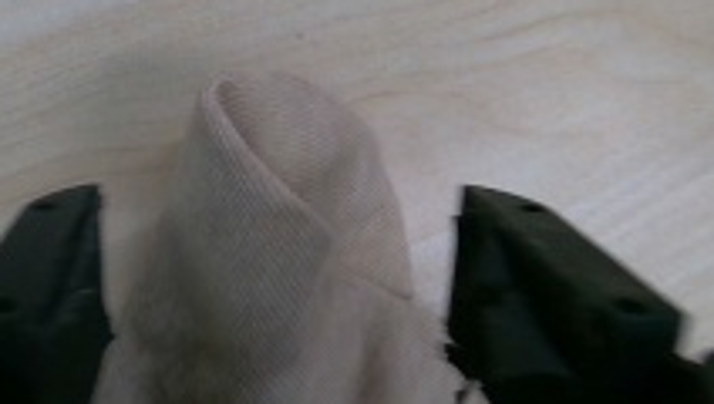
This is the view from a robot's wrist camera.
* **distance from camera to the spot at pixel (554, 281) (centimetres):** 8.5
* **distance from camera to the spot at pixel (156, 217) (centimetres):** 13.2
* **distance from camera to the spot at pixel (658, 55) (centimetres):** 15.9
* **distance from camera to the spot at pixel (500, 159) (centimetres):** 15.1
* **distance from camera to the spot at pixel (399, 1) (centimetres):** 14.2
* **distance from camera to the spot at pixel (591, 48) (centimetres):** 15.4
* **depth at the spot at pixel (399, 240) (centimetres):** 14.0
